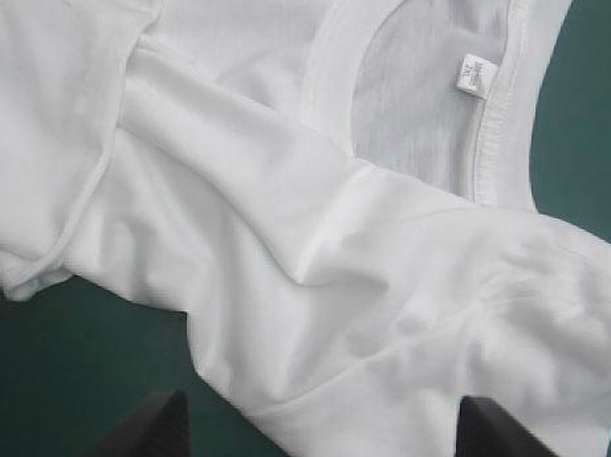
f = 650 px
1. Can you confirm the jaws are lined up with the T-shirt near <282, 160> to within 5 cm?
Yes
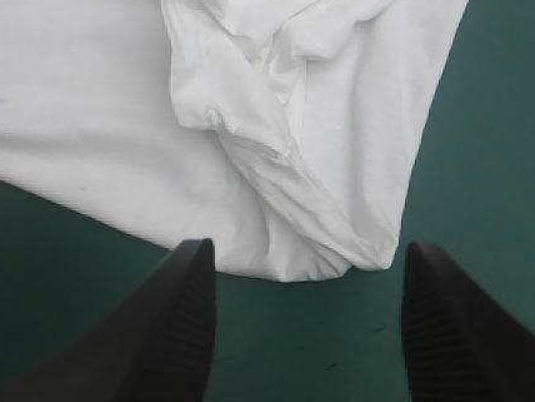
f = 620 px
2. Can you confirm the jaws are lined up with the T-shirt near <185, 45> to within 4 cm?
No
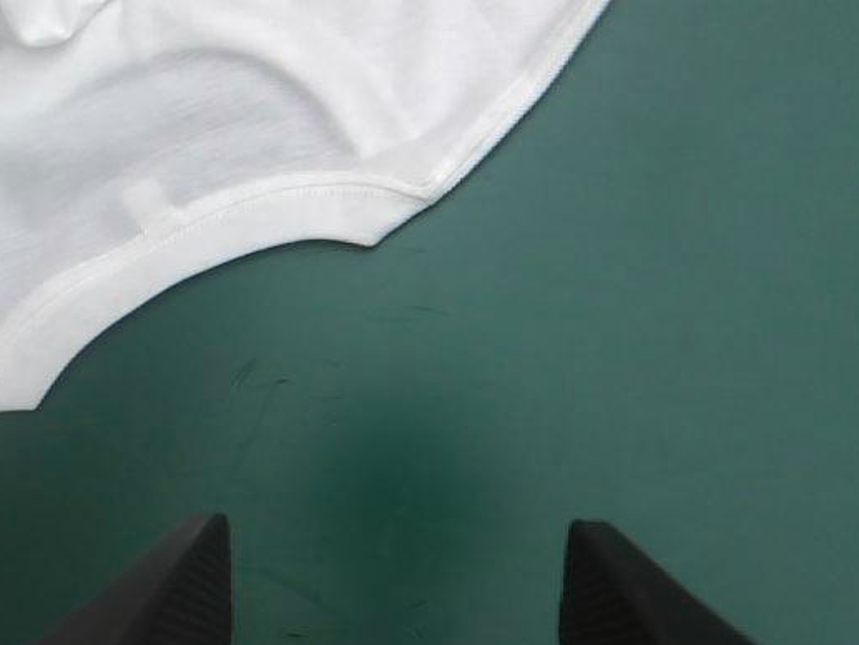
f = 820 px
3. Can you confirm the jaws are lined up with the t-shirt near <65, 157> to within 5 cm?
No
